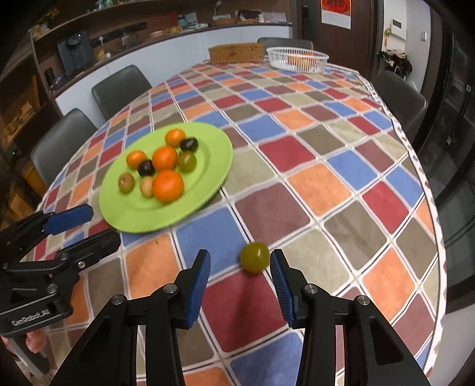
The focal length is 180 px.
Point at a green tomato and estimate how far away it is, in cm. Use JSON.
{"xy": [187, 160], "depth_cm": 23.5}
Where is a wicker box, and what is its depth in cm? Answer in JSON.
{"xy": [240, 53], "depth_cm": 62.9}
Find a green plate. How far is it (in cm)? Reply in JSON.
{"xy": [132, 213], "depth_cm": 20.6}
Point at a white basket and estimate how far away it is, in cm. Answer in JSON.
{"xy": [282, 58], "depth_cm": 52.3}
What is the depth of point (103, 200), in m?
0.220
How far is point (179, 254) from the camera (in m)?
0.185
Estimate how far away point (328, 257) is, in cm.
16.7
